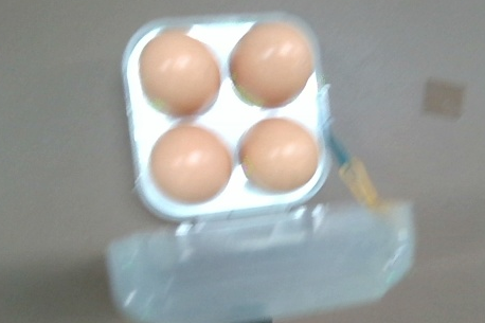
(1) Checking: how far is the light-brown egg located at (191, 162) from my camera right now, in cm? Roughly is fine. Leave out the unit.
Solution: 19
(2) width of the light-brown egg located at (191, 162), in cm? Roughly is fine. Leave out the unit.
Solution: 4
